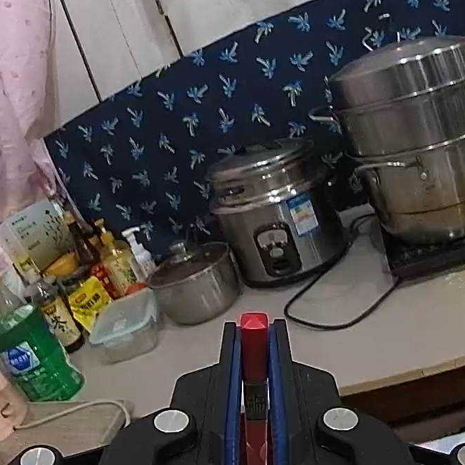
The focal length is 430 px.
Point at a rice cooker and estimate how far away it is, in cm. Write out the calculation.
Location: (277, 215)
Opposite edges: (223, 233), (327, 194)
Span in the image = √((327 - 223)² + (233 - 194)²) = 111 px
Actual span ≈ 21.9 cm
Depth = focal length · actual span / span in the image = 430 · 21.9 / 111 = 84.8 cm
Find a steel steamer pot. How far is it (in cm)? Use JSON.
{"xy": [424, 137], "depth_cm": 60.8}
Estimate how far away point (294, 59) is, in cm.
94.1
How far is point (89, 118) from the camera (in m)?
1.092
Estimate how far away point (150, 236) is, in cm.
124.5
